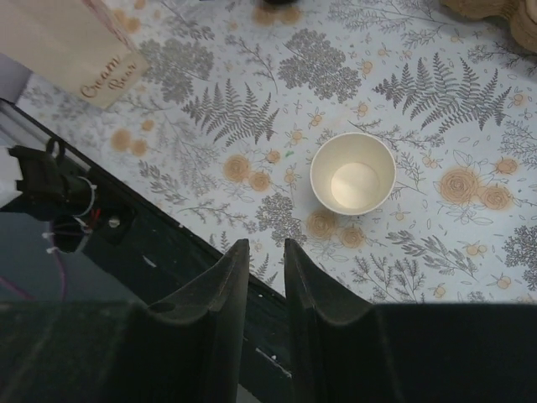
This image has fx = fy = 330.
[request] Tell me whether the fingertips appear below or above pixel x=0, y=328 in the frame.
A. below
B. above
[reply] B
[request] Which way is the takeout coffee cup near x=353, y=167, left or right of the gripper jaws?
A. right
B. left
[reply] A
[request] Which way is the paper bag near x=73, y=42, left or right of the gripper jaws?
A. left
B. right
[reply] A
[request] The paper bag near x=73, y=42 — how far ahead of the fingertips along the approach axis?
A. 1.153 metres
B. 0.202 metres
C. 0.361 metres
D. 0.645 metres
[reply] C
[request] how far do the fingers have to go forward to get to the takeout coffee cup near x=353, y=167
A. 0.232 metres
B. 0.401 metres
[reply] A
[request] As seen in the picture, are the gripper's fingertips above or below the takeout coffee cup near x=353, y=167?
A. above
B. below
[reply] B
